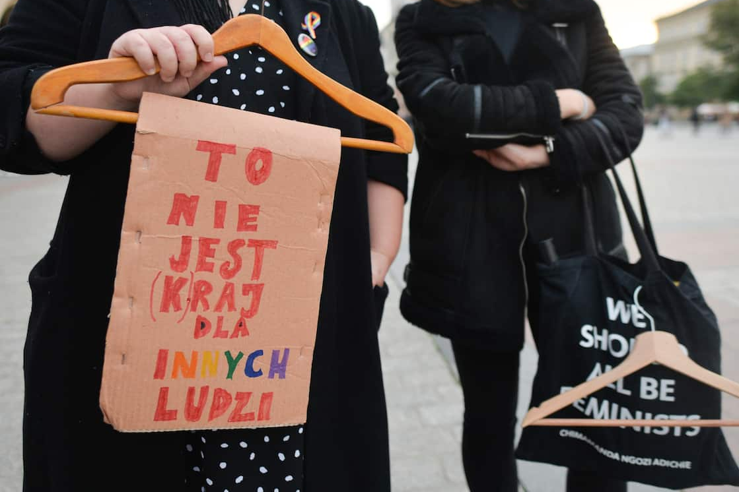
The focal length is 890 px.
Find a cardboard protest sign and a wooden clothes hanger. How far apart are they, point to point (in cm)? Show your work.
Cardboard protest sign: at (219, 268), depth: about 103.1 cm
Wooden clothes hanger: at (224, 42), depth: about 103.6 cm
Gap in the image plane: about 26.3 cm
Depth gap = 103.6 - 103.1 = 0.5 cm
Total distance = sqrt(gap in the image plane^2 + depth gap^2) = sqrt(26.3^2 + 0.5^2) = 26.3 cm
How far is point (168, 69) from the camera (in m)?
1.00
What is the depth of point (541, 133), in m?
1.53
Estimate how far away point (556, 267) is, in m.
1.52
